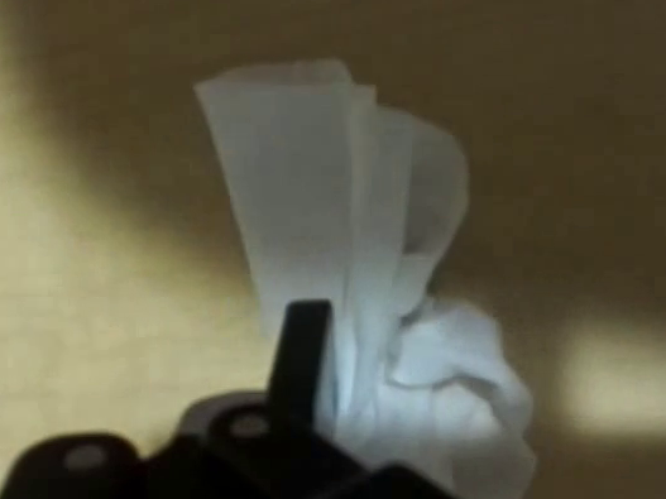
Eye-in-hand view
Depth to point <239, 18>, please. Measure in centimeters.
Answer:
18
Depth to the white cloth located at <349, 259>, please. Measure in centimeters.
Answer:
17
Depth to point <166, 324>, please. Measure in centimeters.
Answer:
18
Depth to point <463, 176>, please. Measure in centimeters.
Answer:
17
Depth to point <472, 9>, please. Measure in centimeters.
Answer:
18
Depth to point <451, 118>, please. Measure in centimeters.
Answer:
18
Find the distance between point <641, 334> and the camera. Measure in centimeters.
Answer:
17
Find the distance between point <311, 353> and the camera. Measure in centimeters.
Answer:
14
